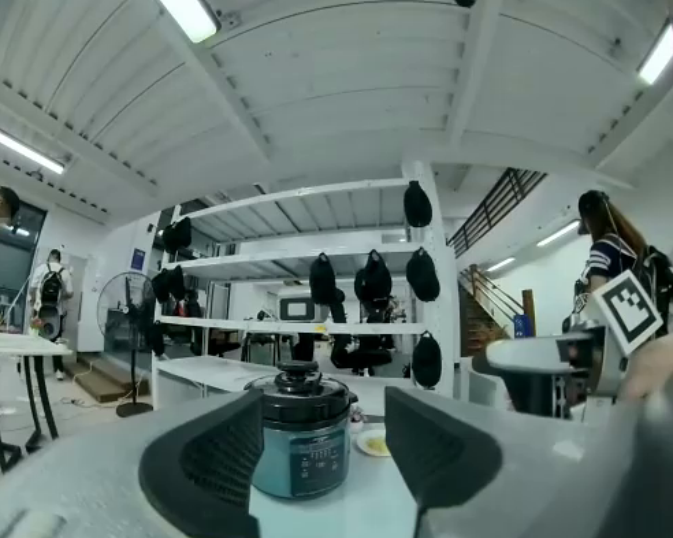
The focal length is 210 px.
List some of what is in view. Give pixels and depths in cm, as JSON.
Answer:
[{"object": "cooker", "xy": [304, 446], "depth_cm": 28.3}]

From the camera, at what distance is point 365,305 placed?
100.7 cm

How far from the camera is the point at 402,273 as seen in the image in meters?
1.616

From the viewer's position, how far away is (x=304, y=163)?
2.136m

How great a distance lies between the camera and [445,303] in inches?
54.20

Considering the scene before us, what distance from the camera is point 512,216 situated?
3.519 metres

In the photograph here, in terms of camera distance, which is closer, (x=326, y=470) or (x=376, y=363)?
(x=326, y=470)

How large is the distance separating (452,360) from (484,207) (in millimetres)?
4993

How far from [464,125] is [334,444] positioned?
7.785 ft

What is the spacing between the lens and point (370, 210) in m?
1.547

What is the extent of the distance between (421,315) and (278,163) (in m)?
2.119

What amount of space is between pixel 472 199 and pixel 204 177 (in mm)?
5695

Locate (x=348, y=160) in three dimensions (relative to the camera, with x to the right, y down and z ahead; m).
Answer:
(0.125, -1.137, 2.069)

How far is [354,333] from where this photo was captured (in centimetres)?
100.8

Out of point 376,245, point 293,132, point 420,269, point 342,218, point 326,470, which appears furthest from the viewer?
point 293,132

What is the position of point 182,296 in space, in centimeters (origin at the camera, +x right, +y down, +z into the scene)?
(-116.6, 18.8, 133.7)

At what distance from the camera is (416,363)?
0.868m

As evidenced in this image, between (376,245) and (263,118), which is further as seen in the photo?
(263,118)
